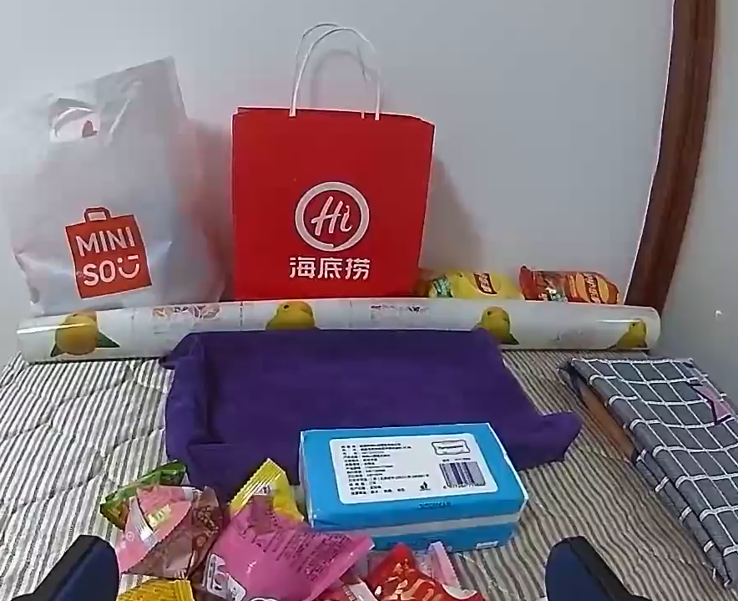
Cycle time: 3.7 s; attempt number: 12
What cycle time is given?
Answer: The cycle time given is 3.7 s.
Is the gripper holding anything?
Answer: No, its two dark fingers are apart with nothing gripped between them.
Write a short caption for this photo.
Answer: Shopping bags, snack packets and a purple cloth tray are laid out on a striped quilted surface.
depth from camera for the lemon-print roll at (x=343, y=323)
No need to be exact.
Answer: 59 cm
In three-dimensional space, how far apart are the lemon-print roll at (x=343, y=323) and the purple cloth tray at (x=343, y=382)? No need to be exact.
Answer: 7 cm
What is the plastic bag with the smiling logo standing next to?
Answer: A red paper bag with white handles
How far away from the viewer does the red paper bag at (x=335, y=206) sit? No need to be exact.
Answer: 58 cm
